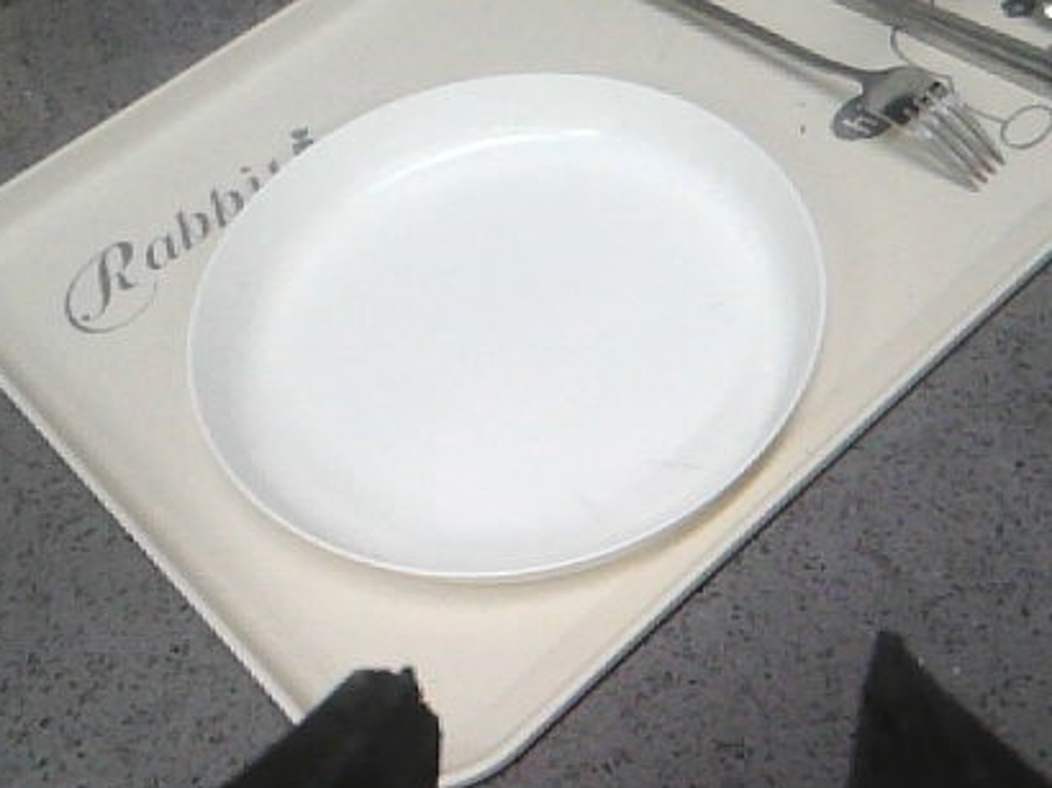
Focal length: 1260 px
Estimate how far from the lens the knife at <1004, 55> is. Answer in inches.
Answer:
16.7
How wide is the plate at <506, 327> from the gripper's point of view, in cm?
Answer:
18.2
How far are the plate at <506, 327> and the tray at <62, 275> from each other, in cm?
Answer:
15.1
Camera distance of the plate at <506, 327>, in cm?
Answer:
37.8
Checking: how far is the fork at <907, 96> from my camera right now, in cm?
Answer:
41.9
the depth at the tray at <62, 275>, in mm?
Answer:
409
